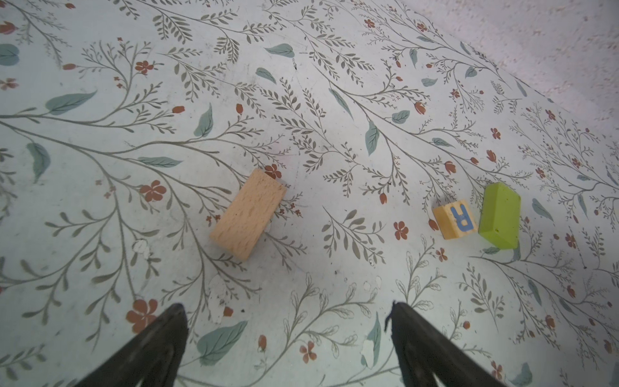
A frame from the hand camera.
(1) Sweeping the tan block located at 239,227 closer to the lime-green block located at 499,222: fingers go on which side of the tan block located at 239,227, left or right, in the camera view?
Solution: left
(2) If the photo is rotated 180 degrees, on which side of the tan block located at 239,227 does the lime-green block located at 499,222 appear, right or left?
Solution: left
(3) As a diptych made by cutting this image in two, which panel omits the lettered cube located at 454,215, right or left?
Solution: left
(4) Which way should the camera pan to bring the lettered cube located at 454,215 to the middle of the frame: left or right?
Solution: right
